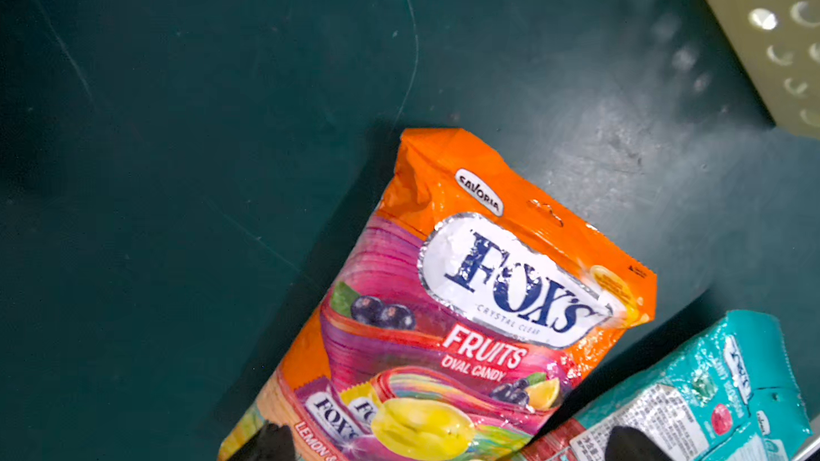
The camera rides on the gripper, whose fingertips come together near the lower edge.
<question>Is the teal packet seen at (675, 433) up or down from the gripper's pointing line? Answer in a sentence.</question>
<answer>In the end effector's frame, pointing straight at the teal packet seen at (675, 433) requires the gripper to move down.</answer>
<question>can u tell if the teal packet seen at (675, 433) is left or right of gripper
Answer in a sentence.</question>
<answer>Horizontally, the teal packet seen at (675, 433) is offset from the gripper to the right.</answer>
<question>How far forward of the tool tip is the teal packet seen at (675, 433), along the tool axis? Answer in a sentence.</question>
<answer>The approach depth from the fingertips to the teal packet seen at (675, 433) is about 6.5 cm.</answer>
